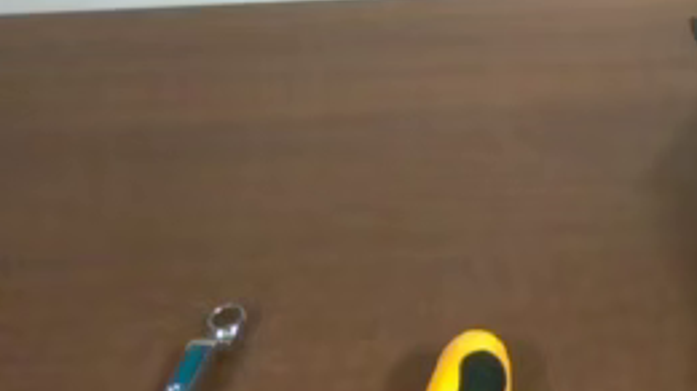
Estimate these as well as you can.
Of the surface at (242, 317) and the surface at (57, 6), the one farther from the camera is the surface at (57, 6).
For the surface at (12, 162) versus the surface at (304, 311), the deeper object is the surface at (12, 162).
From the lens, the surface at (264, 311) is about 0.38 m away.
From where the picture was taken, the surface at (658, 172) is about 0.42 m away.
Relative to the camera, the surface at (505, 352) sits at a depth of 0.34 m.
